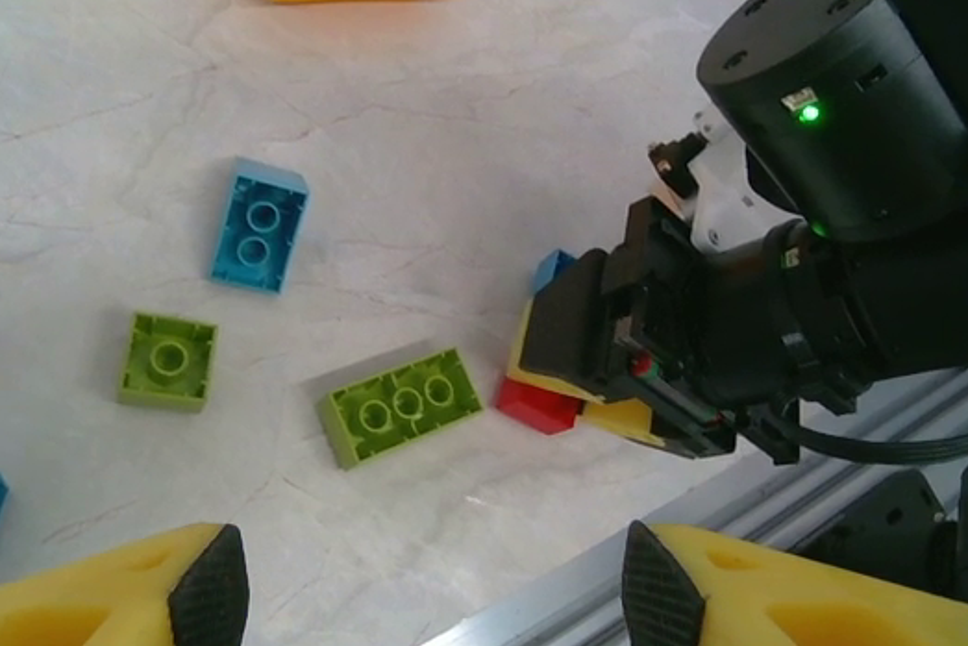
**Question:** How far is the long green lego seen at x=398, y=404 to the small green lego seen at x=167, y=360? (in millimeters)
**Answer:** My estimate is 97 mm.

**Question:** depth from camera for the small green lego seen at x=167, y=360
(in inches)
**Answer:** I'd estimate 10.9 in.

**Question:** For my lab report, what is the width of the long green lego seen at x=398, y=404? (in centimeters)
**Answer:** About 3.2 cm, judging by the image.

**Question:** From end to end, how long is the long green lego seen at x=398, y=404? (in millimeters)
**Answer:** It's 67 mm long.

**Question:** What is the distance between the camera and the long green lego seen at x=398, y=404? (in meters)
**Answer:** Looks like 0.315 m.

